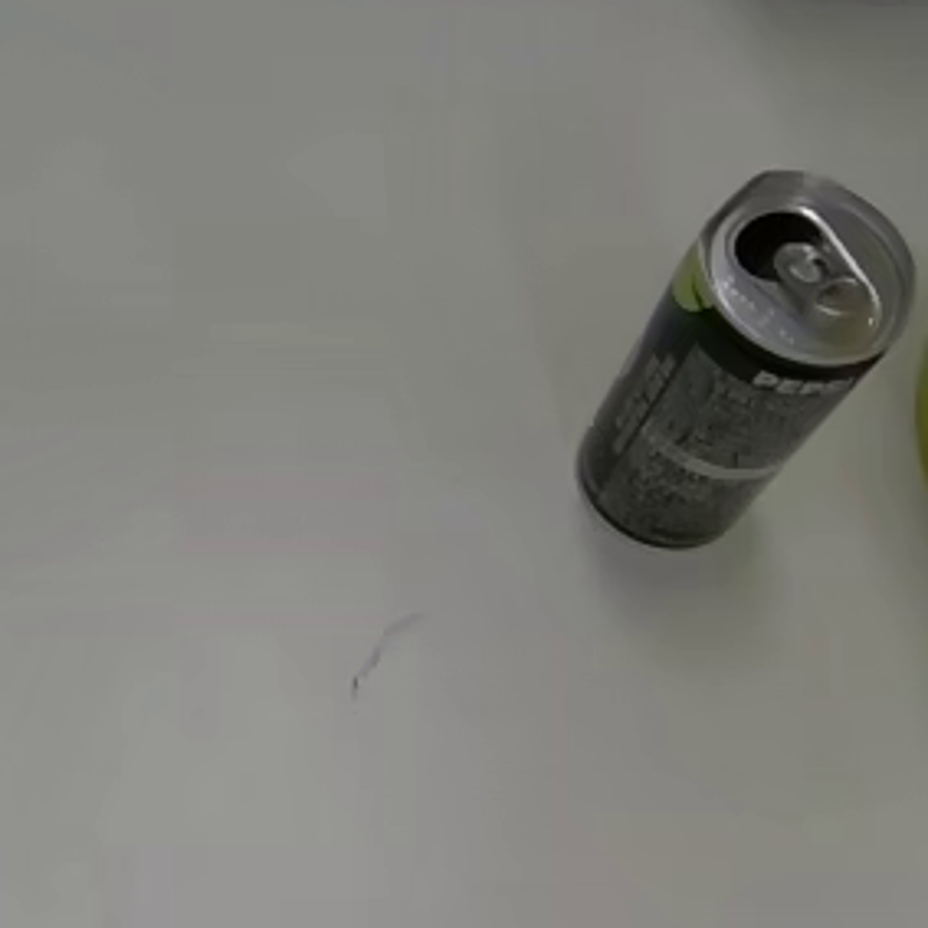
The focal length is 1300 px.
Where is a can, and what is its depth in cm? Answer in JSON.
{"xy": [742, 365], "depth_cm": 29.2}
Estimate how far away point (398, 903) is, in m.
0.329
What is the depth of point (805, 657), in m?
0.370
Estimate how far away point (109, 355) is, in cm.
37.3
